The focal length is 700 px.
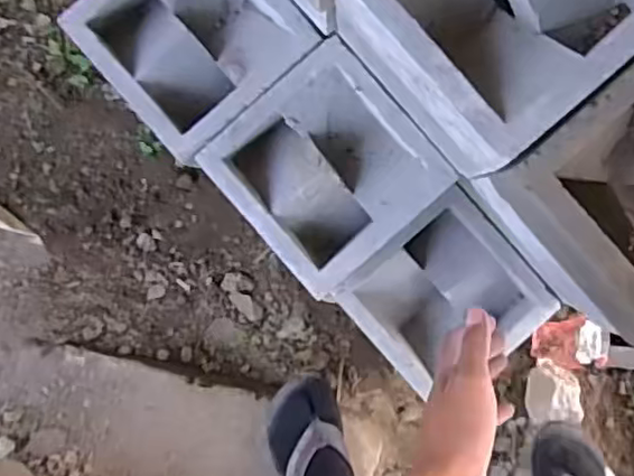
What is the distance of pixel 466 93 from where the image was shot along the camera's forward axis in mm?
516

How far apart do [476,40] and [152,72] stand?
0.353 meters

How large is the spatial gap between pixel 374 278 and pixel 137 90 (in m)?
0.345

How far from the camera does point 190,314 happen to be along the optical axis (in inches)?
44.41

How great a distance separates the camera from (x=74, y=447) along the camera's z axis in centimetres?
103.8

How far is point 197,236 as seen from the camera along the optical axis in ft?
3.739

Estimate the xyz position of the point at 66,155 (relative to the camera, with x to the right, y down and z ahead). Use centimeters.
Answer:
(-39.9, -13.5, 113.6)

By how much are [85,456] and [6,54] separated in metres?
0.643

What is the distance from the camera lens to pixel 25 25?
3.728 ft

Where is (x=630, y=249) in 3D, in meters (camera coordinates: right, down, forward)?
(0.244, 0.008, 0.531)

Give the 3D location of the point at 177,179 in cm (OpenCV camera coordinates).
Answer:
(-22.4, -9.7, 114.1)

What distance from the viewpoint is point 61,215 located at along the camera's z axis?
1117mm

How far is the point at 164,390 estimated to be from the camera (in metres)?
1.039

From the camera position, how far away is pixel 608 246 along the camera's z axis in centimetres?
51.6

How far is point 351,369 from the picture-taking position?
1123mm

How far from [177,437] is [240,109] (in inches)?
21.39

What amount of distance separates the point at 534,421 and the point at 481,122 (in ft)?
2.289
